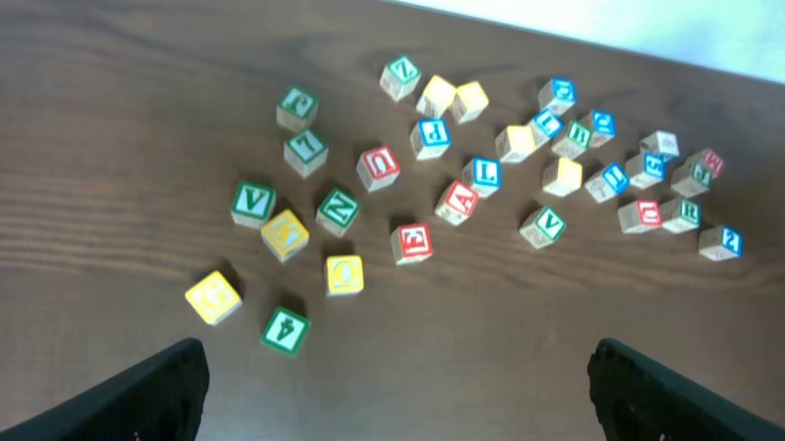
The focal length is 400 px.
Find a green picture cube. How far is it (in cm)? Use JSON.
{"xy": [285, 335], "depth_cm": 31.6}
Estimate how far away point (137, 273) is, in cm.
32.7
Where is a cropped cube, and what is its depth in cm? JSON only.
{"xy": [296, 114], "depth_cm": 37.6}
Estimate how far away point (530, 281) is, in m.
0.422
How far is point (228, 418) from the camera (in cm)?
31.4
